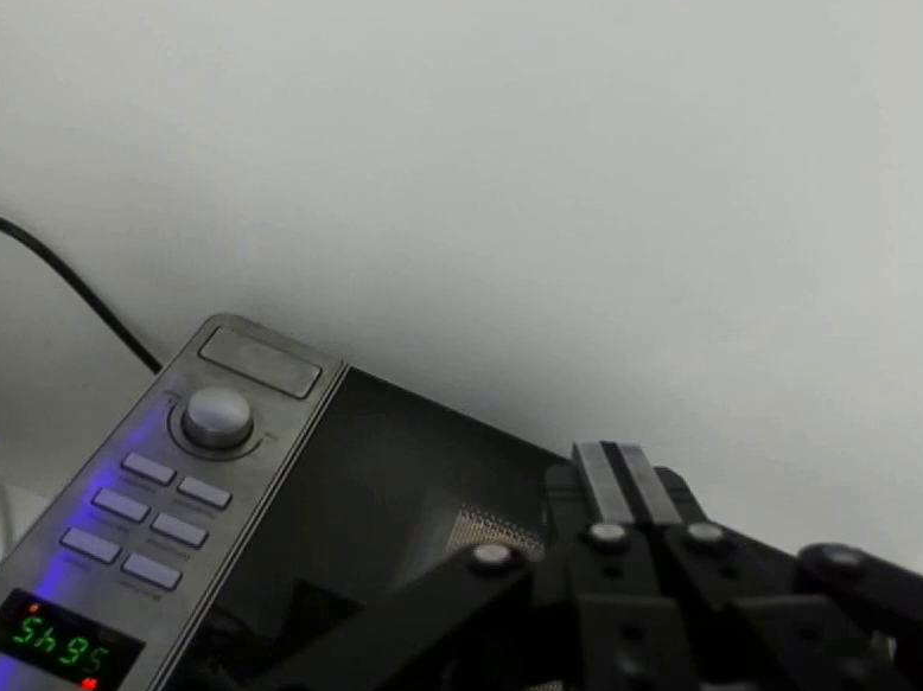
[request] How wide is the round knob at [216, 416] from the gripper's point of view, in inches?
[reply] My estimate is 1.2 in.
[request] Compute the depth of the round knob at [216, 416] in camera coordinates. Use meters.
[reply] 0.378 m or so.
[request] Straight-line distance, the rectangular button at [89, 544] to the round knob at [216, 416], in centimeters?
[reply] Roughly 7.9 cm in a straight line.
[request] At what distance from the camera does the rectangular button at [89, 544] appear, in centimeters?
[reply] Depth: 33.4 cm.
